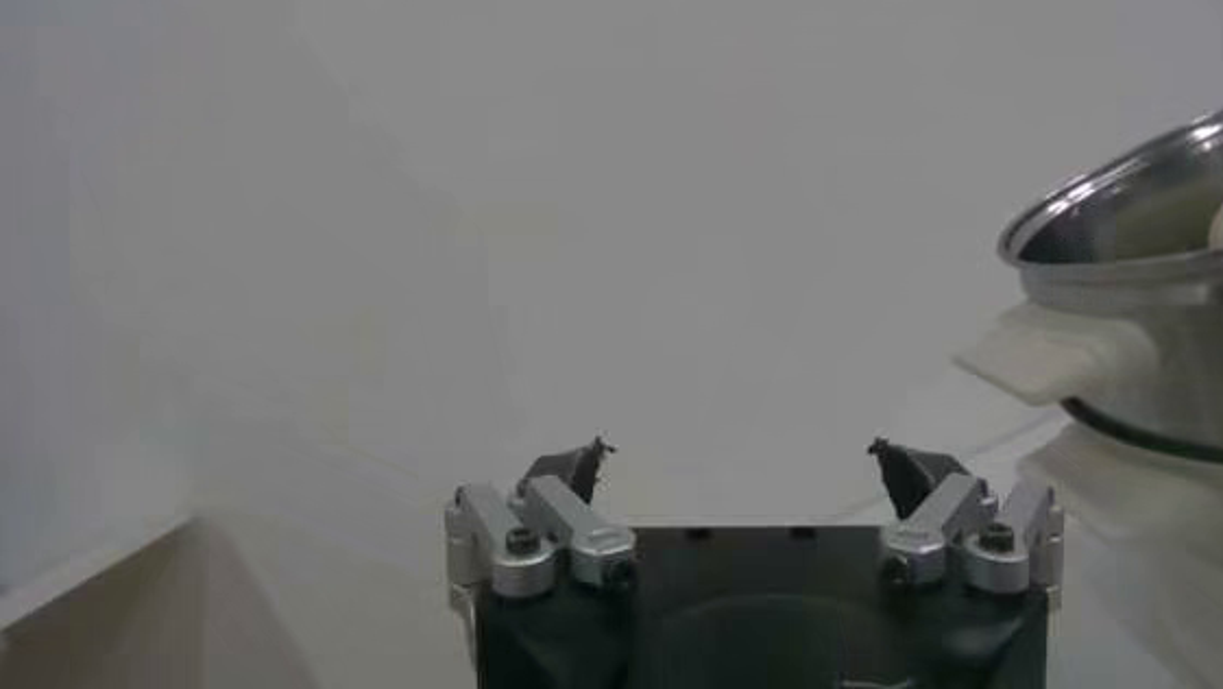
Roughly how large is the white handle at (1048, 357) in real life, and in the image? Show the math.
Actual size ≈ 6.9 cm
Edges: (978, 344), (1151, 376)
Apparent size = √((1151 - 978)² + (376 - 344)²) = 176 px
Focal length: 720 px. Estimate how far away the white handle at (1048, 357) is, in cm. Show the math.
Depth = focal length × actual size / apparent size = 720 × 6.9 / 176 = 28.2 cm
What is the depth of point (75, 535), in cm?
60.8
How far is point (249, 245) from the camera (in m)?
0.58
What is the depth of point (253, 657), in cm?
62.5
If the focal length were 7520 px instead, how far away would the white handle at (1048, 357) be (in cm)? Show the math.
Depth = focal length × actual size / apparent size = 7520 × 6.9 / 176 = 294.8 cm
